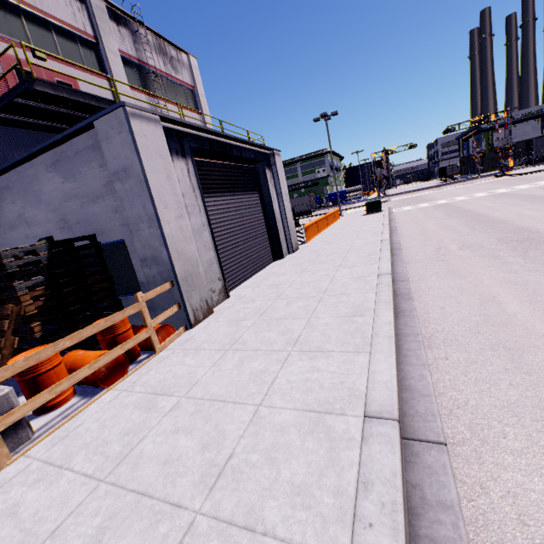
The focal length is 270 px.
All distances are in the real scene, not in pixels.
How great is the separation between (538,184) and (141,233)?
95.8ft

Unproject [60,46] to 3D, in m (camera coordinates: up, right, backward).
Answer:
(10.38, -9.72, -12.52)

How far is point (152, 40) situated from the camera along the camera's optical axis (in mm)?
17656

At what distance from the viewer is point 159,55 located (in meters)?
18.1

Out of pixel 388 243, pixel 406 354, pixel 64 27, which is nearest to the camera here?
pixel 406 354

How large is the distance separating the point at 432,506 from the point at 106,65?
20.4m

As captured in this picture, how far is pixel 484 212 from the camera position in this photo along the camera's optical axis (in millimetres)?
14625

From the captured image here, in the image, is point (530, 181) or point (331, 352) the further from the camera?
point (530, 181)

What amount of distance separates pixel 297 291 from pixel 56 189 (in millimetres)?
6886

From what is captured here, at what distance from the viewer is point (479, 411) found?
2943 millimetres

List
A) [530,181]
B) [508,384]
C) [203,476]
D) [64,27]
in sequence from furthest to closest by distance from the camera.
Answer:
[530,181], [64,27], [508,384], [203,476]

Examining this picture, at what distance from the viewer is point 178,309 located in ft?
20.6

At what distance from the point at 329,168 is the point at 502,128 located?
3714 centimetres

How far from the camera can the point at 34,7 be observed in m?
11.6

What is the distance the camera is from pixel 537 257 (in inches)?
270

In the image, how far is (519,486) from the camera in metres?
2.20

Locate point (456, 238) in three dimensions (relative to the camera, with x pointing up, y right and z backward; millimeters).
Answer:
(1291, 7077, -10461)

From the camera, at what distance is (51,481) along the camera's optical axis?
9.66ft

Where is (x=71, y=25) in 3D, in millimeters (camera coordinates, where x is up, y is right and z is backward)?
(11766, -9538, -12961)

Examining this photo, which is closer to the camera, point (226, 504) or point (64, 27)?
point (226, 504)

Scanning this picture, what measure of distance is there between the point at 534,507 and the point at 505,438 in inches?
25.0

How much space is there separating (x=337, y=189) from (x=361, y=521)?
29.1 metres

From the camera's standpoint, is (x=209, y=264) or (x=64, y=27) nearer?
(x=209, y=264)
